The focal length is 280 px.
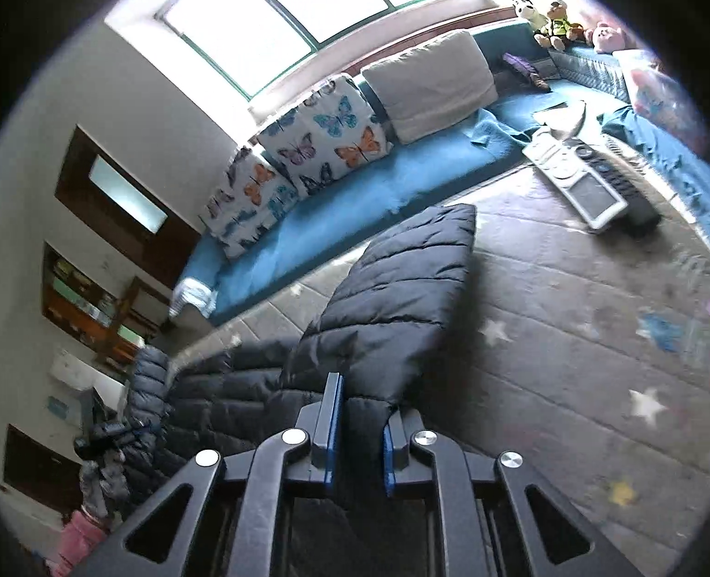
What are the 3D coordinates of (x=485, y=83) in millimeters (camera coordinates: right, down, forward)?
(645, -1047, 1030)

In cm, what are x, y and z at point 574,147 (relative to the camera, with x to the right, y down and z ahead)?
(26.6, -18.0, 23.4)

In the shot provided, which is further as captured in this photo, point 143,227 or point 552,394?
point 143,227

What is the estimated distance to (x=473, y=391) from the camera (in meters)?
0.201

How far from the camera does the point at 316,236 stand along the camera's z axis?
1.193 metres

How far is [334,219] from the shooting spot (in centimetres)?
119.3

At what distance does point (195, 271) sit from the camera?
4.882 ft

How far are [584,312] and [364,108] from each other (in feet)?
4.651

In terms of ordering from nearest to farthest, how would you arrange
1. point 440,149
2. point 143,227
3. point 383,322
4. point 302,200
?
point 383,322 → point 440,149 → point 302,200 → point 143,227

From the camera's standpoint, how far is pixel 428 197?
3.129 ft

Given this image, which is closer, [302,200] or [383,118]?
[383,118]

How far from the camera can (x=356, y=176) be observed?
1349 mm

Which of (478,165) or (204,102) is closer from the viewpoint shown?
(478,165)

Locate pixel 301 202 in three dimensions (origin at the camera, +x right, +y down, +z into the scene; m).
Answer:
(-0.305, -0.495, 1.550)

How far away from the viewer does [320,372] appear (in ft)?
0.490

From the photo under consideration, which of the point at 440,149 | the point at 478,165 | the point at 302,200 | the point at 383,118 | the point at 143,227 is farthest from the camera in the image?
the point at 143,227

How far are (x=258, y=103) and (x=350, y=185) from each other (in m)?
1.357

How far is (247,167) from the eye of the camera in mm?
1507

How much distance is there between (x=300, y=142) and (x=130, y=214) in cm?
195.9

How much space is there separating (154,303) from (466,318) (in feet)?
10.584

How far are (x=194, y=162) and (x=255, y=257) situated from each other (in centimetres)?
93.6

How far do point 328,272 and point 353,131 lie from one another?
1.191 m

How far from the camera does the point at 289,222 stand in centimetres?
148.0
